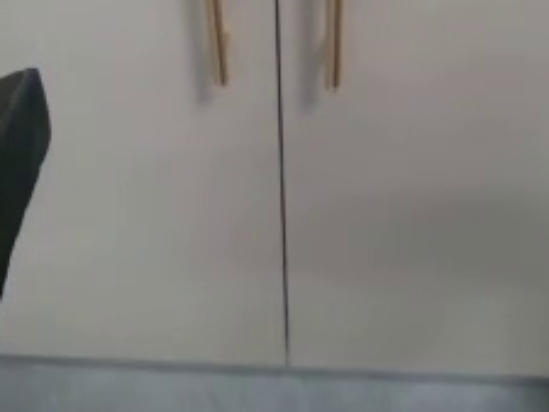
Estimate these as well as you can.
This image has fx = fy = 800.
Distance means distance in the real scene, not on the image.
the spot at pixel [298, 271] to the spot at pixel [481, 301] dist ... 8 inches.
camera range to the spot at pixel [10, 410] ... 44 inches.
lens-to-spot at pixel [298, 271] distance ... 33 inches.
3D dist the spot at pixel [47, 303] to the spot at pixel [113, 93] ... 14 inches.
